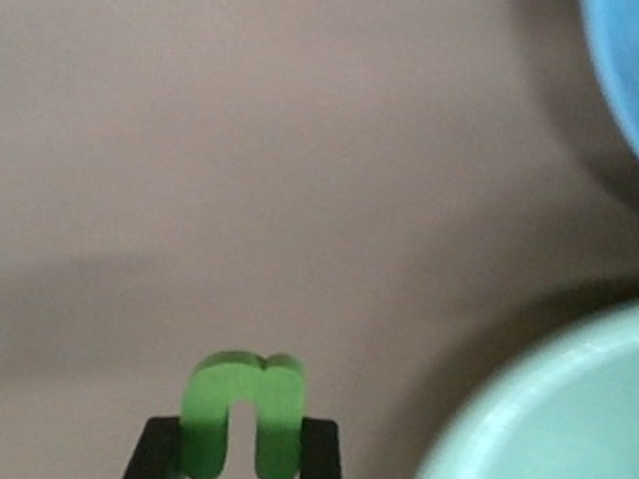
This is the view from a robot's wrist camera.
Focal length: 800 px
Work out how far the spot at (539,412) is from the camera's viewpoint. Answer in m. 0.273 metres
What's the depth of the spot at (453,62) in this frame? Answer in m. 0.234 metres
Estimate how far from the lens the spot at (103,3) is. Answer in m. 0.219 metres
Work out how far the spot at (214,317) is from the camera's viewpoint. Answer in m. 0.257 metres
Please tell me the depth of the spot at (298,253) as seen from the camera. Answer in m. 0.251 metres
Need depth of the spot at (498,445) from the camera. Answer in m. 0.274 metres
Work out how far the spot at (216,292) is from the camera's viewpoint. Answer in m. 0.254 metres
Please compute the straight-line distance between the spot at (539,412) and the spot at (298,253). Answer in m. 0.099 metres
